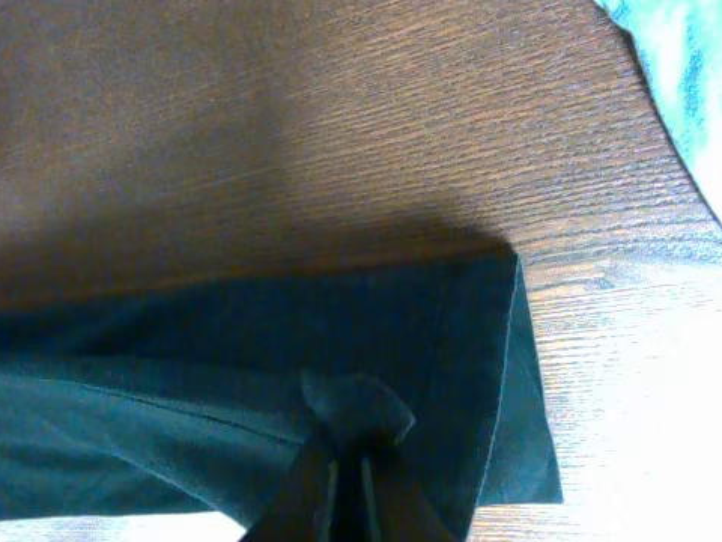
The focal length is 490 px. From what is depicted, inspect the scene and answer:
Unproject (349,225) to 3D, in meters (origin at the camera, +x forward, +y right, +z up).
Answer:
(0.198, -0.005, 0.019)

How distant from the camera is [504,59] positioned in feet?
0.554

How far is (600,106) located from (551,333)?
8.3 centimetres

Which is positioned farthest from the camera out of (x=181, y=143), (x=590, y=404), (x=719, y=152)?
(x=181, y=143)

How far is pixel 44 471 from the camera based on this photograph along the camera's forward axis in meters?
0.278

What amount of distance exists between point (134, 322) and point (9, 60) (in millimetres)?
137

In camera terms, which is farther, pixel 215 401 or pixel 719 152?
pixel 215 401

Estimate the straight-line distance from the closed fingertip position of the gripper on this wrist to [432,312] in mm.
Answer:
104

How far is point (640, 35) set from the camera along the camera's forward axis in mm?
153

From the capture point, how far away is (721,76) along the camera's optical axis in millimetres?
146

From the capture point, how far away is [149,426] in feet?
0.783

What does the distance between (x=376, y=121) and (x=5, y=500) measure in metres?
0.321

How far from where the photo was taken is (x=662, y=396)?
182 millimetres

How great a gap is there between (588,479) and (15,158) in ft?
0.990

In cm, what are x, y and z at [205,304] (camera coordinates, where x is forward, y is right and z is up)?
(22.5, -7.2, -1.6)

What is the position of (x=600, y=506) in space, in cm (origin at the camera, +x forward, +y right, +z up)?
(19.9, 9.7, -9.5)

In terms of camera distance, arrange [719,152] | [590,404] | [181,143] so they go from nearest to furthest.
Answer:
1. [719,152]
2. [590,404]
3. [181,143]

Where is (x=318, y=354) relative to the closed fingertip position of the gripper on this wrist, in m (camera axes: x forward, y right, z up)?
(0.113, -0.015, -0.001)

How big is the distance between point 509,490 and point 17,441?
269 mm

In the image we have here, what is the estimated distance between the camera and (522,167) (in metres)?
0.176

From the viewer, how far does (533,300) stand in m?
0.186

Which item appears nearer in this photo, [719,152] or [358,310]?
[719,152]

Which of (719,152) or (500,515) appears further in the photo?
(500,515)

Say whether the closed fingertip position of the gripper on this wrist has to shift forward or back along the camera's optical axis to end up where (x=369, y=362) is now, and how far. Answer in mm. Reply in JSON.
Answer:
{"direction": "forward", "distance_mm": 104}

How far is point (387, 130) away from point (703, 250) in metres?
0.117

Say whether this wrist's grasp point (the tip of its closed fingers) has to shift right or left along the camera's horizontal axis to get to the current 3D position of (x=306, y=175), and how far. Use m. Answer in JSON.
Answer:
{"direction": "left", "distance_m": 0.020}

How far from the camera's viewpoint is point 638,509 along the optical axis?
0.195 m
